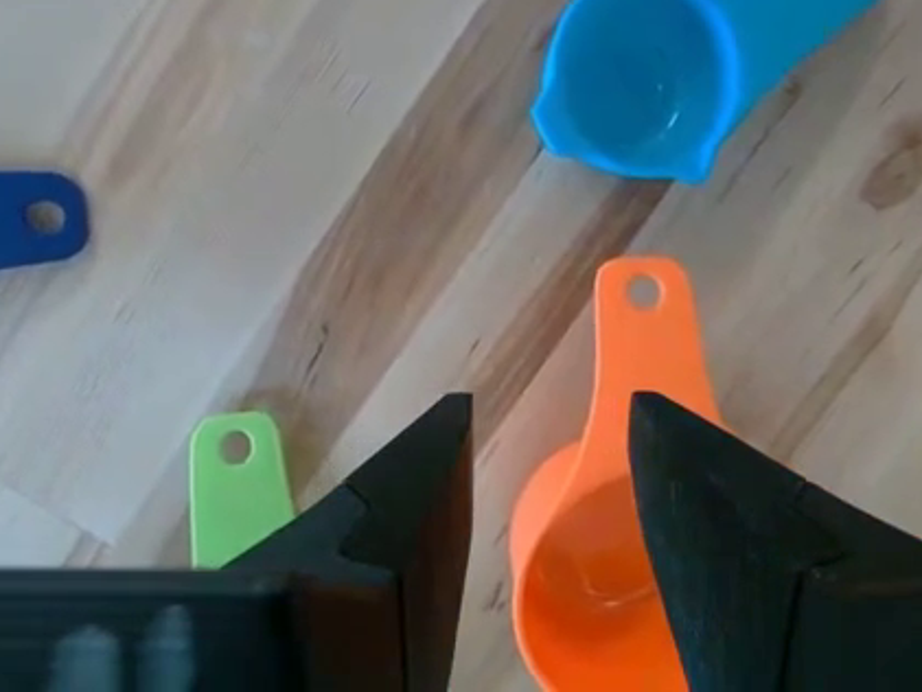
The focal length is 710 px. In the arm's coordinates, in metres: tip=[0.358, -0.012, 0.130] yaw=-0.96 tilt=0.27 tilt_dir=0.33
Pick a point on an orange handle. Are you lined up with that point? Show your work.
Orange handle: pixel (644, 331)
Going straight down, the gripper lands at: (496, 321)
Error right in the picture ≈ 0.041 m
Error up in the picture ≈ 0.002 m
Picture right, in the arm's axes = (cos(yaw), sin(yaw)) = (cos(-0.96), sin(-0.96)) = (0.574, -0.819)
Picture up, in the arm's axes = (-sin(yaw), cos(yaw)) = (0.819, 0.574)
Move = error right · picture right + error up · picture up = 0.041 · (0.574, -0.819) + 0.002 · (0.819, 0.574) = (0.025, -0.032) m
Goal = tip + move = (0.358, -0.012) + (0.025, -0.032) = (0.383, -0.044) m
Length of the move = √(0.025² + (-0.032)²) = 0.041 m
Lined up (within 0.02 m)? 0.041 ≥ 0.02, so no
